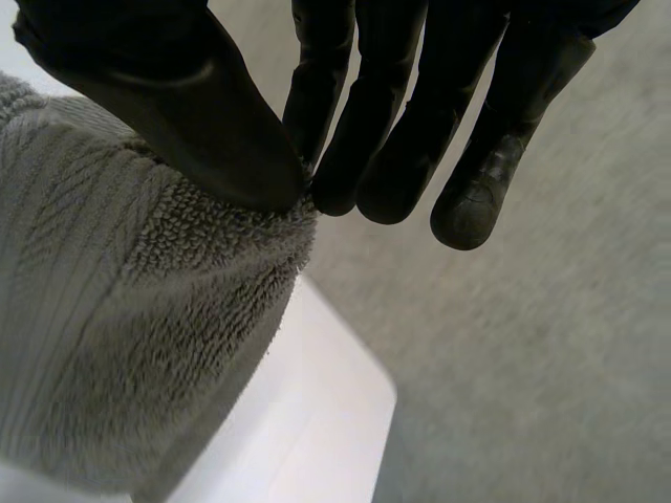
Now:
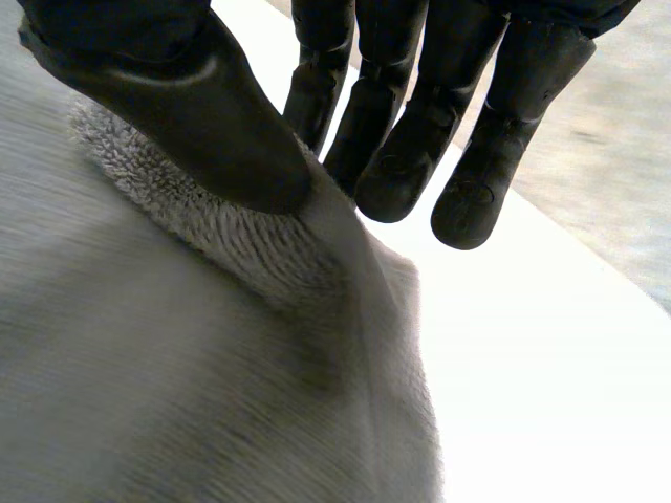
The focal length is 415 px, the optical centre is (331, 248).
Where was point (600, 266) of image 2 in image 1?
[355, 350]
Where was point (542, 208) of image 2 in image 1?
[331, 301]
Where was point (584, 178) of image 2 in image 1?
[357, 287]
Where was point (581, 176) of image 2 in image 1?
[355, 285]
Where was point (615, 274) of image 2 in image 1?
[366, 357]
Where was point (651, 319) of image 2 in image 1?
[376, 391]
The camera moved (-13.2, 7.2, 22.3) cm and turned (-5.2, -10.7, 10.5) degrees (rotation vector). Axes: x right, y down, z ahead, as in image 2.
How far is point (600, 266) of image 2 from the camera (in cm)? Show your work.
Same point in image 1: (355, 350)
Lens distortion: small
Corrected for the turn = (355, 350) rotated by (5.2, 10.7, -10.5) degrees = (448, 300)
Disparity in x = 448 - 600 = -152 px
Pixels from centre = 448 - 331 = 117 px
Depth = (focal length × move right - pixels from centre × move ahead) / disparity = (415 × (-13.2) - 117 × 22.3) / (-152) = (-5478 - 2609.1) / (-152) = -8087.1 / (-152) = 53.2 cm
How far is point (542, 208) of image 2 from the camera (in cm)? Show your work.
Same point in image 1: (331, 301)
Lens distortion: small
Corrected for the turn = (331, 301) rotated by (5.2, 10.7, -10.5) degrees = (415, 256)
Disparity in x = 415 - 542 = -127 px
Pixels from centre = 415 - 331 = 84 px
Depth = (focal length × move right - pixels from centre × move ahead) / disparity = (415 × (-13.2) - 84 × 22.3) / (-127) = (-5478 - 1873.2) / (-127) = -7351.2 / (-127) = 57.9 cm
